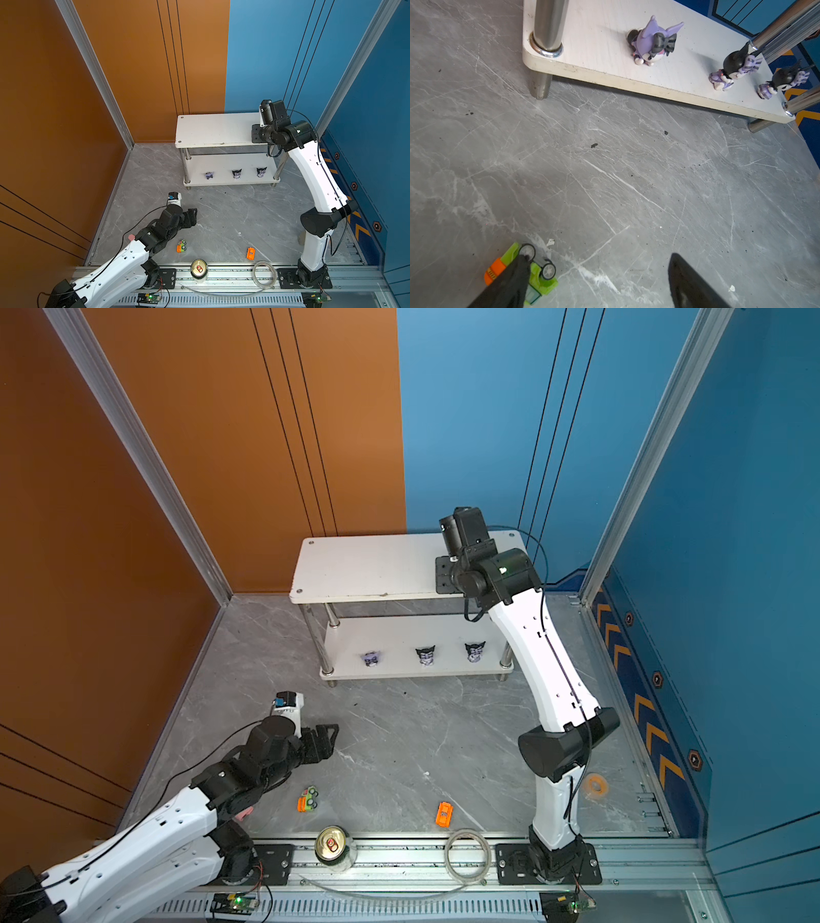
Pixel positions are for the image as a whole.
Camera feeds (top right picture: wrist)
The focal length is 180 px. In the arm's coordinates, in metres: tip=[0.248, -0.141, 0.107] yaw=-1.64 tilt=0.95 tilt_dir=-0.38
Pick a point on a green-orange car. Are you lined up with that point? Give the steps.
Green-orange car: at (538, 275)
Spot straight below the gripper: (556, 257)
Error right in the image ≈ -0.018 m
Error up in the image ≈ -0.010 m
Image right, in the arm's axes = (cos(yaw), sin(yaw)) = (cos(-1.64), sin(-1.64)) = (-0.069, -0.998)
Image up, in the arm's axes = (-sin(yaw), cos(yaw)) = (0.998, -0.069)
Move = error right × image right + error up × image up = -0.018 × (-0.069, -0.998) + (-0.010) × (0.998, -0.069) = (-0.009, 0.019) m
New position = tip + move = (0.248, -0.141) + (-0.009, 0.019) = (0.239, -0.122) m
Length of the move = √((-0.009)² + 0.019²) = 0.021 m
Lined up (within 0.02 m)? 0.021 ≥ 0.02, so no
